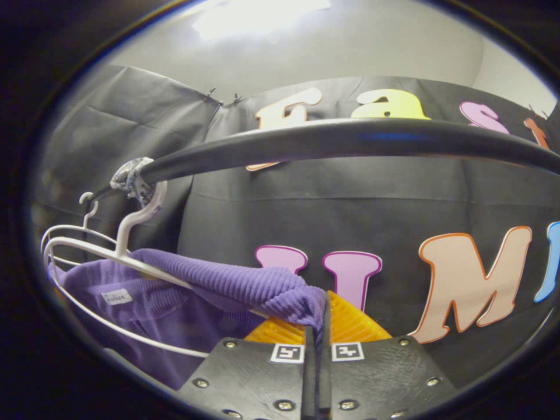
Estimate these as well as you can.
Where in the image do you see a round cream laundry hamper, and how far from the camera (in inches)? I can't find the round cream laundry hamper in this picture.
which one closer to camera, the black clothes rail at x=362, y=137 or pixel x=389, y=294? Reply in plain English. Closer: the black clothes rail at x=362, y=137
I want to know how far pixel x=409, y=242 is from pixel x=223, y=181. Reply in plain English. Around 22 inches.
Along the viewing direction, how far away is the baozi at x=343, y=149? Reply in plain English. This photo doesn't show any baozi.
